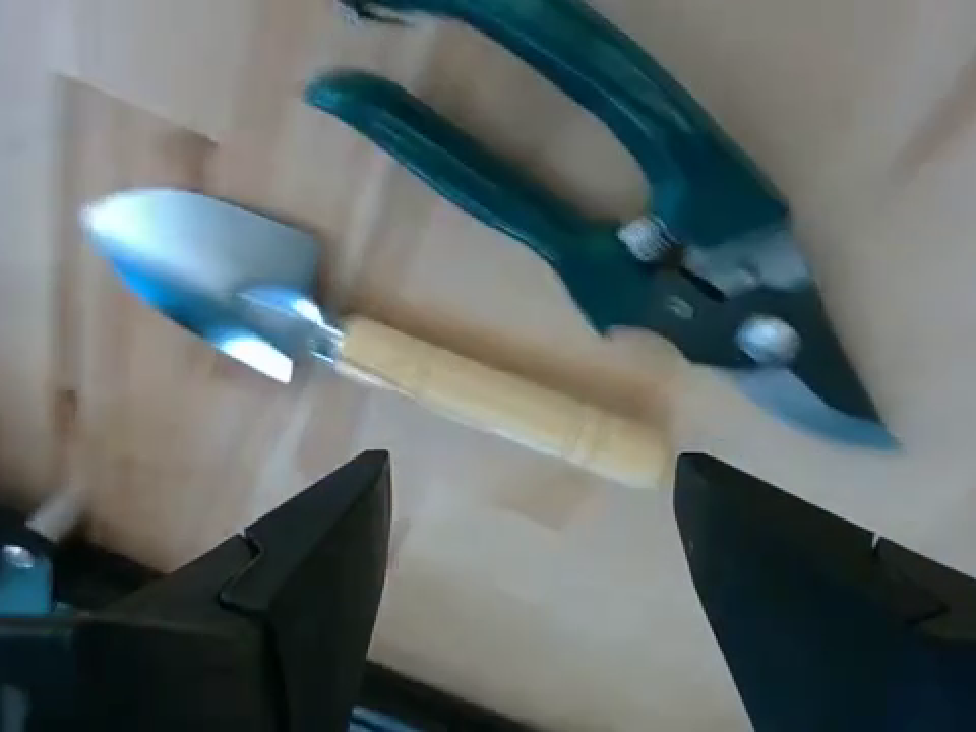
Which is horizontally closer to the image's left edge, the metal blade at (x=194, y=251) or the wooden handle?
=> The metal blade
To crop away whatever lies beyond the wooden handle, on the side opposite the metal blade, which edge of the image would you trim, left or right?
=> Right
